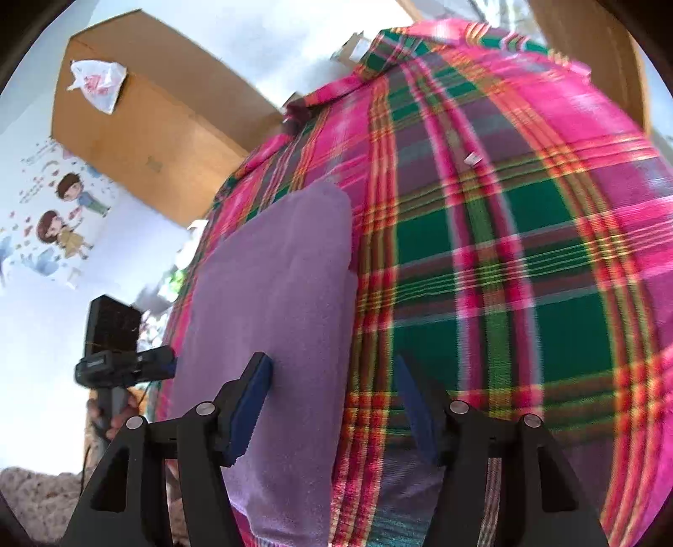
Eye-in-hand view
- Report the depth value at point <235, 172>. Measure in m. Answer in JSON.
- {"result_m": 0.588}
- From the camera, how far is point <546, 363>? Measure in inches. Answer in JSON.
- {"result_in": 3.2}
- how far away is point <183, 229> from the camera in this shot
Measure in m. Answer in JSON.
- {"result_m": 1.500}
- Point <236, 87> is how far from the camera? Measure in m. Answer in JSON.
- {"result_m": 1.026}
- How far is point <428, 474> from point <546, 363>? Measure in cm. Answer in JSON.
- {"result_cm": 7.2}
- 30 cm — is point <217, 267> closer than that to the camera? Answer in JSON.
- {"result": true}
